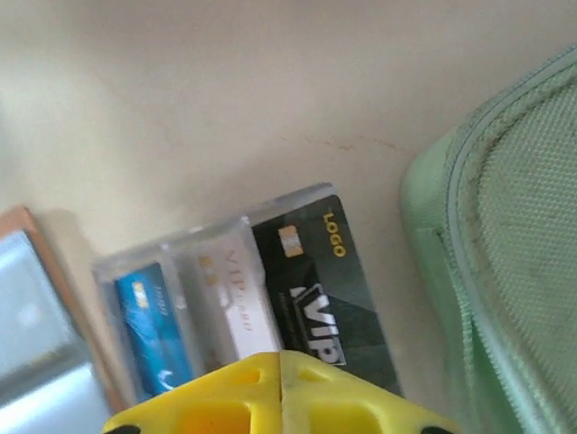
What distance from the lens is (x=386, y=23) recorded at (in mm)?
221

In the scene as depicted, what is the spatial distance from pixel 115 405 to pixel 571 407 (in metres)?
0.187

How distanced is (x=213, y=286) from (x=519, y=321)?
0.337 feet

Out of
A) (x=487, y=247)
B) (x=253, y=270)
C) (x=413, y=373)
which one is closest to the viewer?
(x=487, y=247)

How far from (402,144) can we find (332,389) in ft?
0.535

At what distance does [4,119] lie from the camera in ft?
0.757

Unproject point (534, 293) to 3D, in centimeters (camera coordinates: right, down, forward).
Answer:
(6.6, 2.1, 12.5)

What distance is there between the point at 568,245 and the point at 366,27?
14.4 cm

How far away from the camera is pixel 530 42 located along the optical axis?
0.217m

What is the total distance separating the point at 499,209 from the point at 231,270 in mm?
92

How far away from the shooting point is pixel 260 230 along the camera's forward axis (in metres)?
0.164

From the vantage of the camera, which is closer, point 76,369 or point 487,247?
point 487,247

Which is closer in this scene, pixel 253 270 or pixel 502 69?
pixel 253 270

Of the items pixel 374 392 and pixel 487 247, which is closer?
pixel 374 392

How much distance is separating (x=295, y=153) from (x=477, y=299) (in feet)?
0.389

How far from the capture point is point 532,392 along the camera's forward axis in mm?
124

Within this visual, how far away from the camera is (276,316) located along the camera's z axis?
163 millimetres

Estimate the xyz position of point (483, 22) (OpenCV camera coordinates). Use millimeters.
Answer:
(93, -92, 218)

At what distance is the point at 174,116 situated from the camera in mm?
225

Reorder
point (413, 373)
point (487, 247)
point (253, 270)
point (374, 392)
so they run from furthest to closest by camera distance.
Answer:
point (413, 373) > point (253, 270) > point (487, 247) > point (374, 392)

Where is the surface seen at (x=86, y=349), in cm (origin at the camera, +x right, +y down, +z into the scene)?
(-9.6, 6.3, 21.5)

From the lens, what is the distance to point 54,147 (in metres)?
0.228

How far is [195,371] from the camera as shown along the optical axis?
171 mm
